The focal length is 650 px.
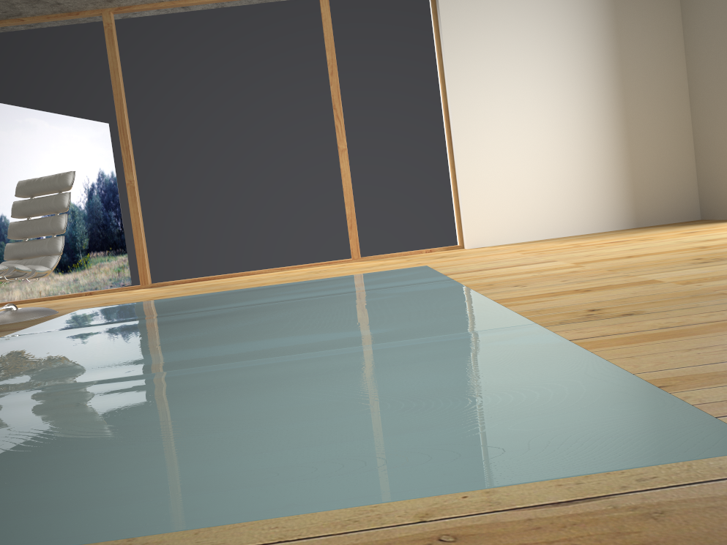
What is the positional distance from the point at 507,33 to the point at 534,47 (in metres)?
0.27

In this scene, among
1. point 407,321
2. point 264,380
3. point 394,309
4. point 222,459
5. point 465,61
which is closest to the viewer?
point 222,459

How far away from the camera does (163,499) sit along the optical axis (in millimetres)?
1025

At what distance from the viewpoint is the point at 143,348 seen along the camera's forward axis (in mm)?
2495

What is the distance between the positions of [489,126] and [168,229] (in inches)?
116

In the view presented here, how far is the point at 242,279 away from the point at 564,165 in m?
2.95

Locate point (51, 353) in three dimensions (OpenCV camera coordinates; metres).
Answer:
(-1.27, 0.33, 2.65)

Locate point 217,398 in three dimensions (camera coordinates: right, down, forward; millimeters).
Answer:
(-359, 309, 1605)

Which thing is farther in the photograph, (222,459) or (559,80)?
(559,80)

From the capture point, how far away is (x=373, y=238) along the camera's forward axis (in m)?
5.80

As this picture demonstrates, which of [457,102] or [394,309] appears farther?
[457,102]

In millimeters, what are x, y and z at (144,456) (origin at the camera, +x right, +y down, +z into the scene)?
(-414, 347, 1241)

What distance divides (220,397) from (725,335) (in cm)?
125

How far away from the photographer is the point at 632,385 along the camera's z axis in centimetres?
130

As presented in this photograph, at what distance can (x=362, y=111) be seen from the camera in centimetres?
571

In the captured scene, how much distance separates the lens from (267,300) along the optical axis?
3.62 metres

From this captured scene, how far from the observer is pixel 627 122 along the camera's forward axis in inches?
223

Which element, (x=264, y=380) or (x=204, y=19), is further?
(x=204, y=19)

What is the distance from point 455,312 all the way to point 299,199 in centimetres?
353

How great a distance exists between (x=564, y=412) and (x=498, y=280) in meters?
2.07

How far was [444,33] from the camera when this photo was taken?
18.1 ft

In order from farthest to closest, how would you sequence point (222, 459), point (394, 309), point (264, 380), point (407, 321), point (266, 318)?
point (266, 318) > point (394, 309) > point (407, 321) > point (264, 380) > point (222, 459)

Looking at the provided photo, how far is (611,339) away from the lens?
171 centimetres
